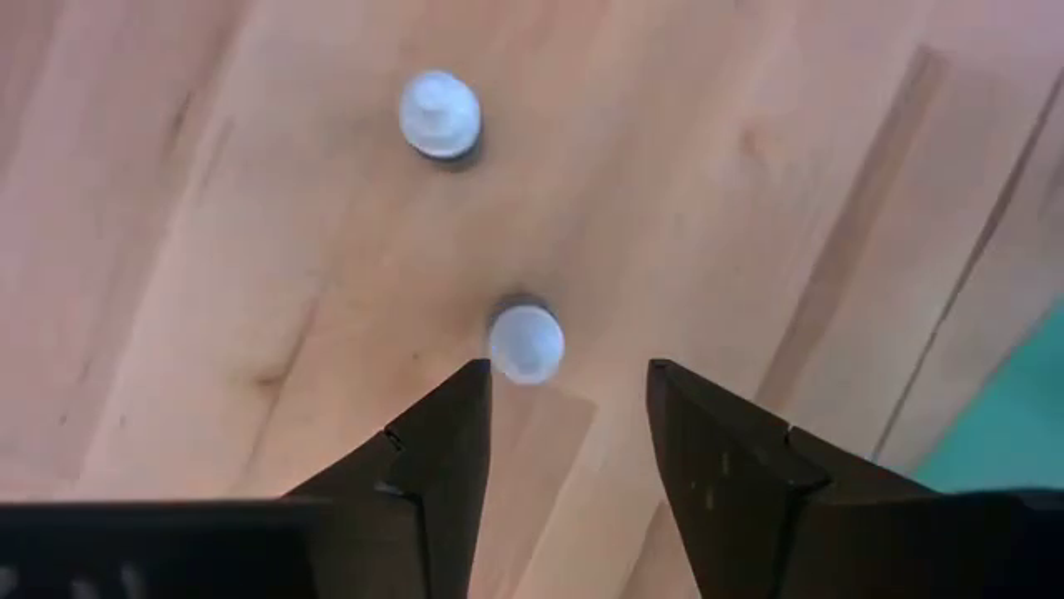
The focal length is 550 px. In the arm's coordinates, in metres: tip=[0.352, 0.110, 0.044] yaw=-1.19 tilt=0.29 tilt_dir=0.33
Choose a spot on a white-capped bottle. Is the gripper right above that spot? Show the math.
White-capped bottle: at (524, 340)
Where the gripper would land: (563, 348)
Error right in the image ~ -0.012 m
Error up in the image ~ 0.008 m
Image right, in the arm's axes = (cos(yaw), sin(yaw)) = (cos(-1.19), sin(-1.19)) = (0.372, -0.928)
Image up, in the arm's axes = (-sin(yaw), cos(yaw)) = (0.928, 0.372)
Move = error right * image right + error up * image up = -0.012 * (0.372, -0.928) + 0.008 * (0.928, 0.372) = (0.003, 0.014) m
Target = tip + move = (0.352, 0.110) + (0.003, 0.014) = (0.355, 0.124) m
Distance to move = sqrt(0.003**2 + 0.014**2) = 0.014 m
Lined up (within 0.02 m)? 0.014 < 0.02, so yes
